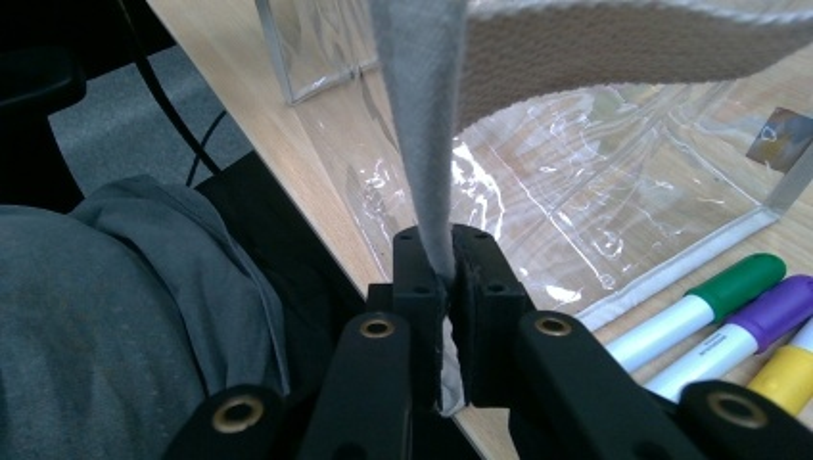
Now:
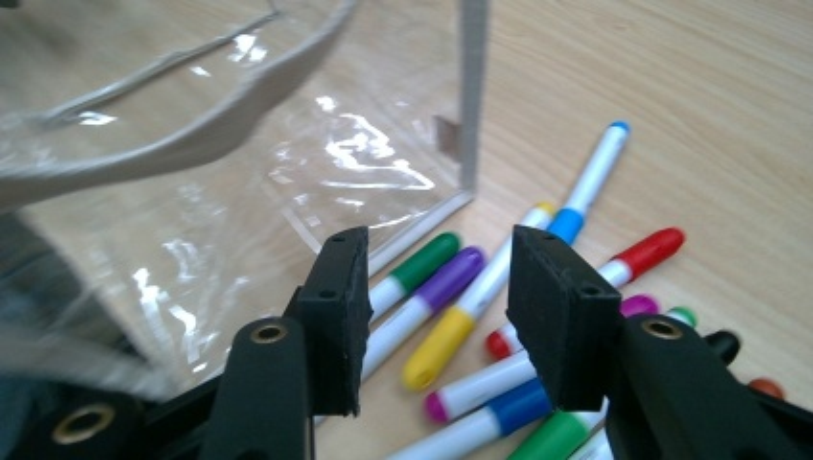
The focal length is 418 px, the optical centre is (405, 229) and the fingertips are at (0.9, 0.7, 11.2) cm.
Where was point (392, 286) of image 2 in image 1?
[700, 307]
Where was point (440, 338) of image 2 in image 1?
[784, 383]
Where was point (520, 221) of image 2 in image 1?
out of view
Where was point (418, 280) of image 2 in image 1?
[735, 305]
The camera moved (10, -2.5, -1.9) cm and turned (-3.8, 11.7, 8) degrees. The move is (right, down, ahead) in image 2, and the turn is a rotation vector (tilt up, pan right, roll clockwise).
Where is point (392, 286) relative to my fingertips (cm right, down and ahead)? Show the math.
In image 1: (700, 307)
Lens distortion: small
With the camera's turn undone = (700, 307) rotated by (3.8, -11.7, -8) degrees = (591, 240)
Disparity in x = 591 - 392 = 199 px
Pixels from centre = 591 - 405 = 186 px
Depth = (focal length * move right - pixels from centre * move ahead) / disparity = (418 * 10 - 186 * (-1.9)) / 199 = (4180 - (-353.4)) / 199 = 4533.4 / 199 = 22.8 cm
Right of the camera = (x - centre x) * depth / focal length = (392 - 405) * 22.8 / 418 = -0.7 cm
Down from the camera = (y - centre y) * depth / focal length = (286 - 229) * 22.8 / 418 = 3.1 cm
Offset = (right, down, depth) - fingertips = (-0.7, 3.1, 22.8) - (0.9, 0.7, 11.2) = (-1.6, 2.4, 11.6) cm
Would the fingertips close on that exact spot? no
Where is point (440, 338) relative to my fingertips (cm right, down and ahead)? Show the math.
In image 1: (784, 383)
Lens distortion: small
With the camera's turn undone = (784, 383) rotated by (3.8, -11.7, -8) degrees = (659, 293)
Disparity in x = 659 - 440 = 219 px
Pixels from centre = 659 - 405 = 254 px
Depth = (focal length * move right - pixels from centre * move ahead) / disparity = (418 * 10 - 254 * (-1.9)) / 219 = (4180 - (-482.6)) / 219 = 4662.6 / 219 = 21.3 cm
Right of the camera = (x - centre x) * depth / focal length = (440 - 405) * 21.3 / 418 = 1.8 cm
Down from the camera = (y - centre y) * depth / focal length = (338 - 229) * 21.3 / 418 = 5.6 cm
Offset = (right, down, depth) - fingertips = (1.8, 5.6, 21.3) - (0.9, 0.7, 11.2) = (0.9, 4.9, 10.1) cm
Would the fingertips close on that exact spot? no
